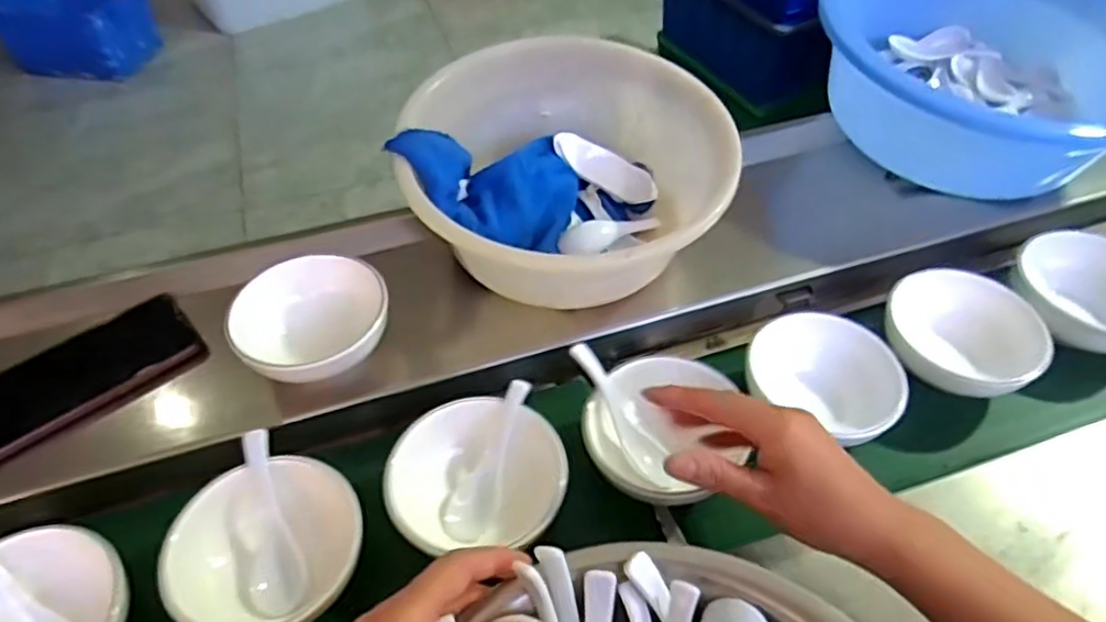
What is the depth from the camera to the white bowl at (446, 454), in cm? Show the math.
Opposite edges: (382, 476), (568, 476)
True size parallel to the image plane ≈ 12.9 cm
Size in pixels = 568 − 382 = 186 px
Focal length ≈ 710 px
Distance = focal length × true size ÷ size in pixels = 710 × 12.9 ÷ 186 = 49.2 cm
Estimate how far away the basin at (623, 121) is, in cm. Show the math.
Opposite edges: (392, 163), (742, 163)
True size parallel to the image plane ≈ 29.2 cm
Size in pixels = 742 − 392 = 350 px
Distance = focal length × true size ÷ size in pixels = 710 × 29.2 ÷ 350 = 59.2 cm
